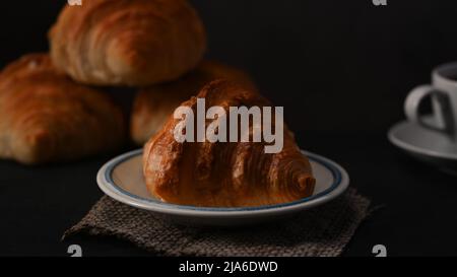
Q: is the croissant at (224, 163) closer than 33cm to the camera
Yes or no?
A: no
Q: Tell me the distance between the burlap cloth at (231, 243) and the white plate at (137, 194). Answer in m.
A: around 0.085m
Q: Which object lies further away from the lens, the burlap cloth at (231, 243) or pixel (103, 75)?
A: pixel (103, 75)
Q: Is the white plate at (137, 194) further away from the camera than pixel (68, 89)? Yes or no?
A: no
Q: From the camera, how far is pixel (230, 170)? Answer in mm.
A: around 831mm
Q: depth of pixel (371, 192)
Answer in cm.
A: around 97.2cm
